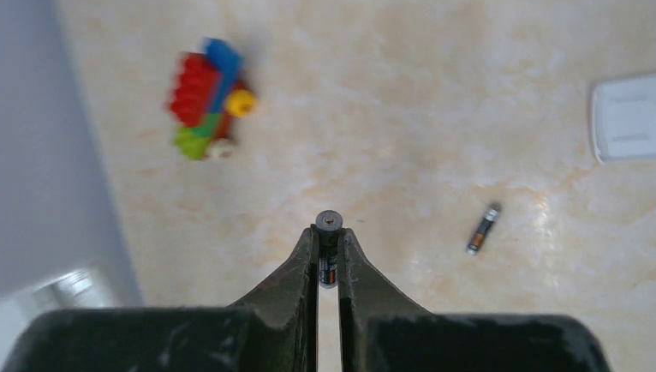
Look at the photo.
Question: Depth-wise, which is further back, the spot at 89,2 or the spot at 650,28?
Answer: the spot at 89,2

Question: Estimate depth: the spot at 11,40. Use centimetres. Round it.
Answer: 59 cm

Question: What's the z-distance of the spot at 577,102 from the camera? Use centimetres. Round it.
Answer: 23 cm

